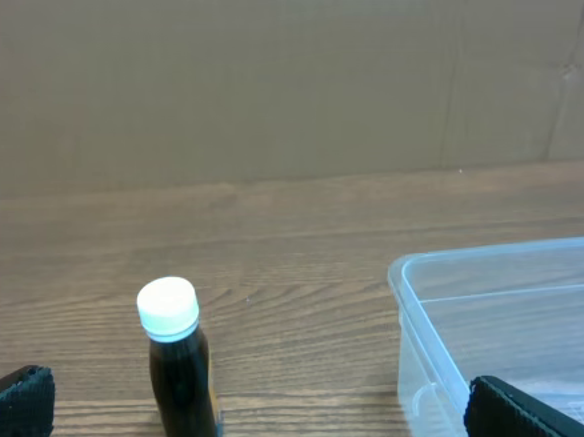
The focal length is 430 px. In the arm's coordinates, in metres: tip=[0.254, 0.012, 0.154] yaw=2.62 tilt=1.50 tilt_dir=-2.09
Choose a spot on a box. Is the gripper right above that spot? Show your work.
Box: pixel (552, 315)
Spot straight below the gripper: below the picture
Gap right in the picture ≈ 0.185 m
Gap up in the picture ≈ 0.152 m
Picture right, in the arm's axes = (cos(yaw), sin(yaw)) = (cos(2.62), sin(2.62)) = (-0.867, 0.498)
Picture up, in the arm's axes = (-sin(yaw), cos(yaw)) = (-0.498, -0.867)
Move = gap right × picture right + gap up × picture up = 0.185 × (-0.867, 0.498) + 0.152 × (-0.498, -0.867) = (-0.236, -0.040) m
Target = tip + move = (0.254, 0.012) + (-0.236, -0.040) = (0.018, -0.028) m
Distance to move = √((-0.236)² + (-0.040)²) = 0.239 m
Lined up (within 0.02 m)? 0.239 ≥ 0.02, so no
